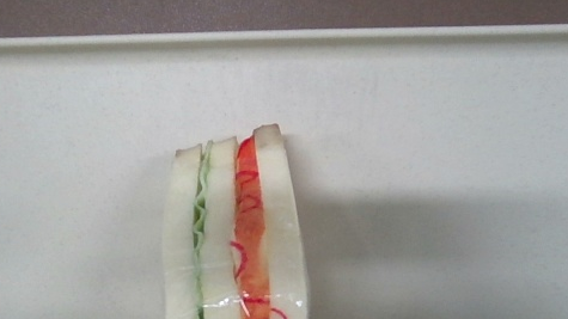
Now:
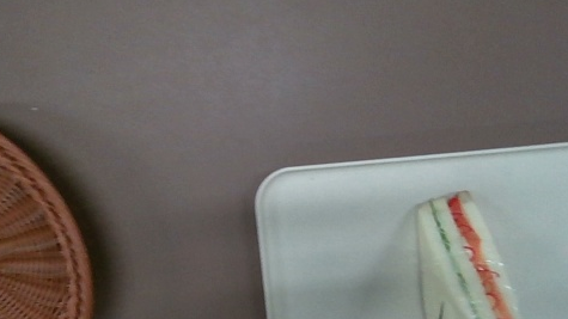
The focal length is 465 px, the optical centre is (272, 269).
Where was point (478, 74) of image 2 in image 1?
out of view
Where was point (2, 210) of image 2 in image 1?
out of view
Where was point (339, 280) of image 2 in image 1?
[49, 285]
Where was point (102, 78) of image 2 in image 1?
out of view
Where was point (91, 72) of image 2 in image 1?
out of view
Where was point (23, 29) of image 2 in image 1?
out of view
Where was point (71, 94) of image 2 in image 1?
out of view
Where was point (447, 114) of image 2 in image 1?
out of view
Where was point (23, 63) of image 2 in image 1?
out of view
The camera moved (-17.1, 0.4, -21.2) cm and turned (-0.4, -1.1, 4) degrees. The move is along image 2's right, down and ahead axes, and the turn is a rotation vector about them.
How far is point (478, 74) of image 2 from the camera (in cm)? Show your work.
Same point in image 1: out of view, so can't triangulate
Depth ≈ 38.8 cm
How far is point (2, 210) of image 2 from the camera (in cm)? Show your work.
Same point in image 1: out of view, so can't triangulate
Depth ≈ 42.4 cm
